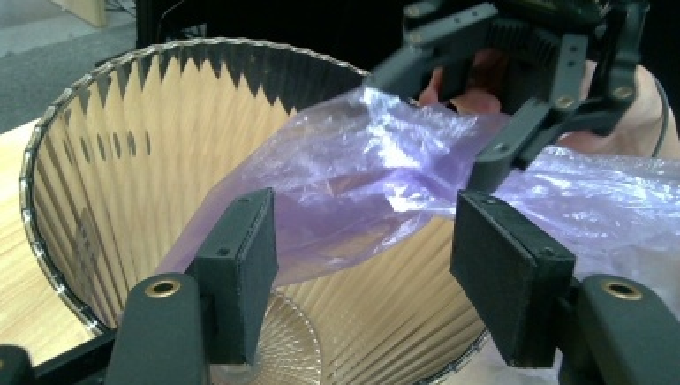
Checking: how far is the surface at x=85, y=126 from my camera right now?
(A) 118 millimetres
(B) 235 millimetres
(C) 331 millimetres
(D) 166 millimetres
D
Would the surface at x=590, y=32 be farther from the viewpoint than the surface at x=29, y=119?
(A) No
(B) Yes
A
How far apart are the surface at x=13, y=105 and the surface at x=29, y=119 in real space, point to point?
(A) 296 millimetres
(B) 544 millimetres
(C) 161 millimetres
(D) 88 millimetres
D
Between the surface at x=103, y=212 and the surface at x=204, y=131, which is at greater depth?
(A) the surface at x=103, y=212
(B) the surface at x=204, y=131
B
